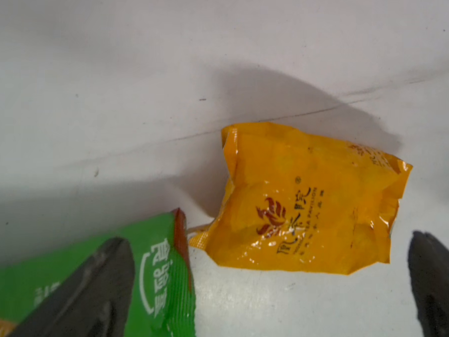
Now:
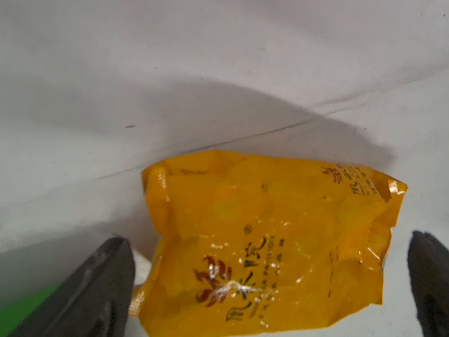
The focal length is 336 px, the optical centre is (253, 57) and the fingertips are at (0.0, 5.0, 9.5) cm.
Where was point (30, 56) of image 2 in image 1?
[136, 37]
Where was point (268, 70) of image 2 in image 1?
[308, 63]
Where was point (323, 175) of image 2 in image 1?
[349, 149]
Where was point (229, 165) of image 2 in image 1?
[282, 132]
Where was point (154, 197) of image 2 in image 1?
[228, 150]
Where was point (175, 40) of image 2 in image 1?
[241, 34]
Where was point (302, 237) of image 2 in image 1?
[336, 190]
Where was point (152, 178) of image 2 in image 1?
[229, 134]
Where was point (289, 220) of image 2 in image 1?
[328, 176]
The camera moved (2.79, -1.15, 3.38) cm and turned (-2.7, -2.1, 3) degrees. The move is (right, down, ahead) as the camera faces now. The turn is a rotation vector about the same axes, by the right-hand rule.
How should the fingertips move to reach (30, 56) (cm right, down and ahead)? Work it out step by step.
In image 1: (136, 37)
Lens distortion: small
Corrected for the turn = (136, 37) rotated by (2.7, 2.1, -3) degrees = (148, 27)
Parallax in x = 148 - 30 = 118 px
Pixels from centre = 148 - 253 = -105 px
Depth = (focal length × move right - pixels from centre × move ahead) / parallax = (336 × 2.79 - (-105) × 3.38) / 118 = (937.44 - (-354.9)) / 118 = 1292.34 / 118 = 11.0 cm
Right of the camera = (x - centre x) × depth / focal length = (30 - 253) × 11.0 / 336 = -7.3 cm
Down from the camera = (y - centre y) × depth / focal length = (56 - 57) × 11.0 / 336 = 0.0 cm
Offset = (right, down, depth) - fingertips = (-7.3, 0.0, 11.0) - (0.0, 5.0, 9.5) = (-7.3, -5.0, 1.5) cm
Between the fingers? no
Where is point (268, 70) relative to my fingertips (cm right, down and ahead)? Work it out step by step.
In image 1: (308, 63)
Lens distortion: small
Corrected for the turn = (308, 63) rotated by (2.7, 2.1, -3) degrees = (321, 44)
Parallax in x = 321 - 268 = 53 px
Pixels from centre = 321 - 253 = 68 px
Depth = (focal length × move right - pixels from centre × move ahead) / parallax = (336 × 2.79 - 68 × 3.38) / 53 = (937.44 - 229.84) / 53 = 707.6 / 53 = 13.4 cm
Right of the camera = (x - centre x) × depth / focal length = (268 - 253) × 13.4 / 336 = 0.6 cm
Down from the camera = (y - centre y) × depth / focal length = (70 - 57) × 13.4 / 336 = 0.5 cm
Offset = (right, down, depth) - fingertips = (0.6, 0.5, 13.4) - (0.0, 5.0, 9.5) = (0.6, -4.5, 3.9) cm
Between the fingers? no
